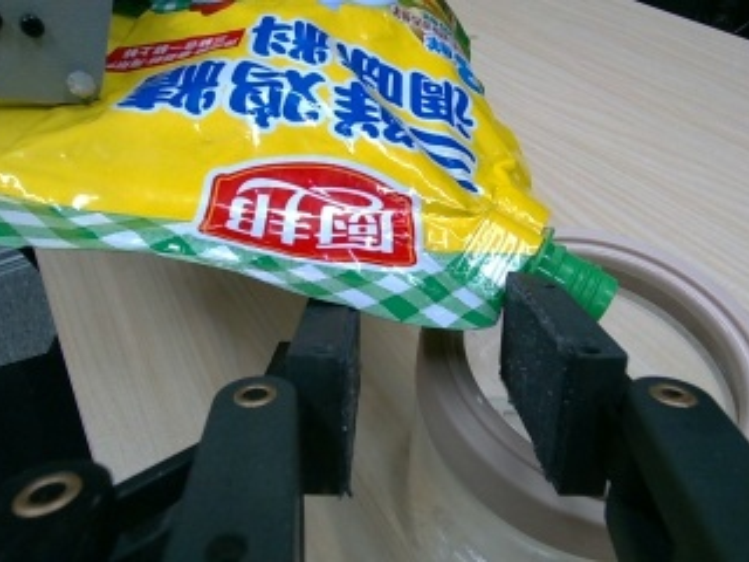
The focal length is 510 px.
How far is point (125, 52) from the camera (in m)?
0.125
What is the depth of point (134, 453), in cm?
19.1
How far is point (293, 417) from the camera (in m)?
0.063
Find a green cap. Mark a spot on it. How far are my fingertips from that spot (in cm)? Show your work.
Where the fingertips would meet: pixel (428, 310), depth ≈ 11.2 cm
Green cap: pixel (555, 263), depth ≈ 9.5 cm
Ahead = object depth − fingertip depth = 9.5 − 11.2 = -1.7 cm
Right of the fingertips ≈ 2.3 cm
Down from the fingertips ≈ -1.0 cm
Total distance = √(ahead² + right² + down²) = √((-1.7)² + 2.3² + (-1.0)²) = 3.0 cm
